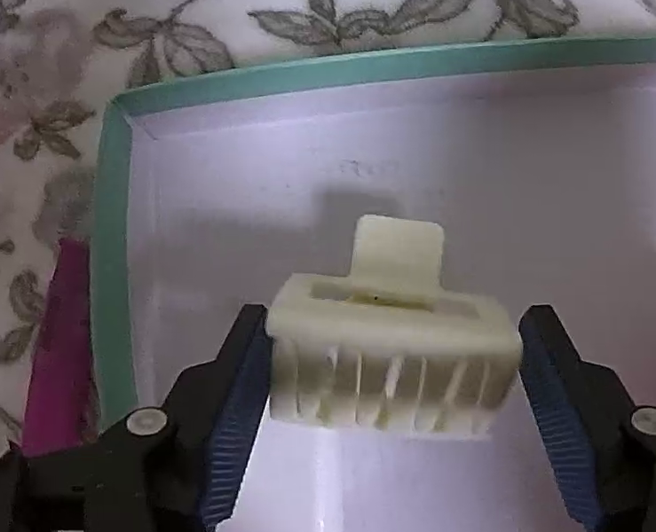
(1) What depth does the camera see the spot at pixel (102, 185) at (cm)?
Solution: Close to 14.0 centimeters.
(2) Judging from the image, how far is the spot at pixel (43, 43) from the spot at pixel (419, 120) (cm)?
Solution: roughly 14.7 centimeters
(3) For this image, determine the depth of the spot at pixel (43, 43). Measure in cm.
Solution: The spot at pixel (43, 43) sits about 17.9 centimeters away.
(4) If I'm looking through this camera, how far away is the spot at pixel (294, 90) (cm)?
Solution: Around 15.1 centimeters.
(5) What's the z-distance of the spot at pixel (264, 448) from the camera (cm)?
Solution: The spot at pixel (264, 448) sits about 13.1 centimeters away.
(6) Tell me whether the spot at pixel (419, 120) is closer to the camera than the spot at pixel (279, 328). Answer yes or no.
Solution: no
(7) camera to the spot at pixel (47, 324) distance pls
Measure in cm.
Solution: 15.7 centimeters from the camera.
